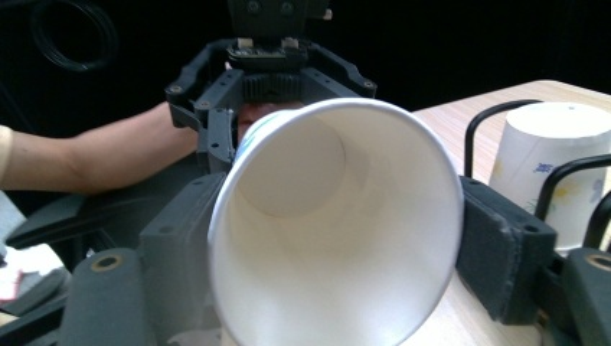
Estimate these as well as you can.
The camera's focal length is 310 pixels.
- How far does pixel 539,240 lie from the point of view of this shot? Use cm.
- 6.6 centimetres.
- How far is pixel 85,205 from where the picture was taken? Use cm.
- 38.8 centimetres.
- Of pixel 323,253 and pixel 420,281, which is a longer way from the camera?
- Pixel 323,253.
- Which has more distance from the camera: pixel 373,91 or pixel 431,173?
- Pixel 373,91.
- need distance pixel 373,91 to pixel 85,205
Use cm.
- 38.8 centimetres.
